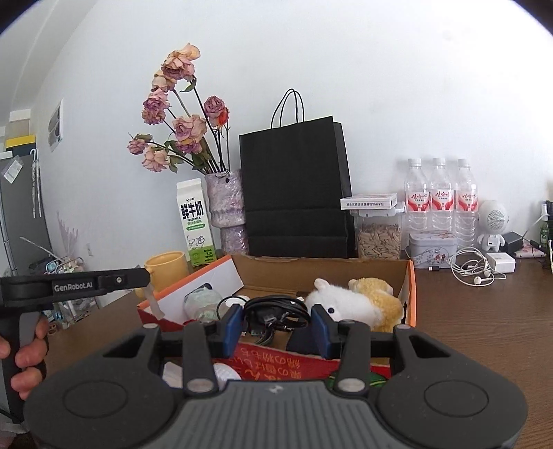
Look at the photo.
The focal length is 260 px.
pixel x=361, y=109-pixel x=452, y=316 closer to camera ... pixel x=452, y=316
measured depth of pixel x=94, y=283 (millimeters) ... 142
more distant: pixel x=238, y=131 or pixel x=331, y=194 ... pixel x=238, y=131
measured depth of pixel x=375, y=155 (millimeters) ... 571
range pixel x=238, y=131 to pixel x=252, y=229 (millimeters) ... 310
sensor-to-pixel x=252, y=229 distance (millimeters) ... 656
